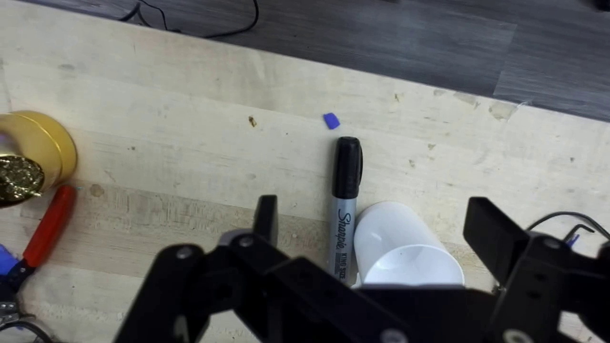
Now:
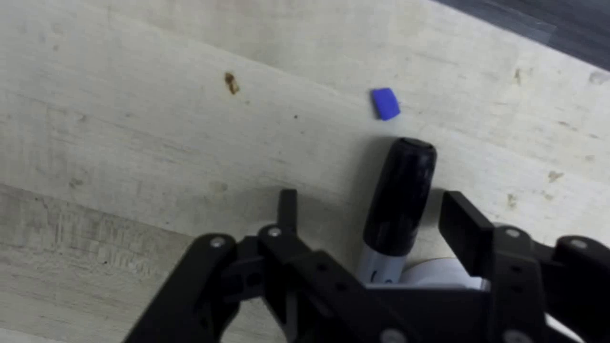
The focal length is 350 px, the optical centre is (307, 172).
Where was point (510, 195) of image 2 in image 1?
[410, 160]
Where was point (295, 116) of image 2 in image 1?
[286, 133]
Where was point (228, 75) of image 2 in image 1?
[250, 117]
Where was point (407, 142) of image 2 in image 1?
[343, 138]
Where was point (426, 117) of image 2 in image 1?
[354, 124]
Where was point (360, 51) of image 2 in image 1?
[314, 96]
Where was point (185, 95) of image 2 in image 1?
[230, 131]
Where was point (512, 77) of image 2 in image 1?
[393, 98]
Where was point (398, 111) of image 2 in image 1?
[339, 123]
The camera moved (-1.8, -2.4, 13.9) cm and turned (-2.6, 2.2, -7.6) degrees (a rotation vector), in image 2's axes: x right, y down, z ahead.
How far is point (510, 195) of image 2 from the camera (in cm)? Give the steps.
Match in image 1: (410, 160)
Lens distortion: small
With the camera's turn undone = (410, 160) rotated by (2.6, -2.2, 7.6) degrees = (397, 157)
Shift in x = 397 - 510 = -113 px
Pixels from centre = 397 - 307 = 90 px
Depth = (focal length × move right - pixels from centre × move ahead) / shift = (350 × (-1.8) - 90 × 13.9) / (-113) = (-630 - 1251) / (-113) = -1881 / (-113) = 16.6 cm
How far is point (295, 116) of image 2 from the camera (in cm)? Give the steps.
Match in image 1: (286, 133)
Lens distortion: small
With the camera's turn undone = (286, 133) rotated by (2.6, -2.2, 7.6) degrees = (279, 113)
Shift in x = 279 - 295 = -16 px
Pixels from centre = 279 - 307 = -28 px
Depth = (focal length × move right - pixels from centre × move ahead) / shift = (350 × (-1.8) - (-28) × 13.9) / (-16) = (-630 - (-389.2)) / (-16) = -240.8 / (-16) = 15.1 cm
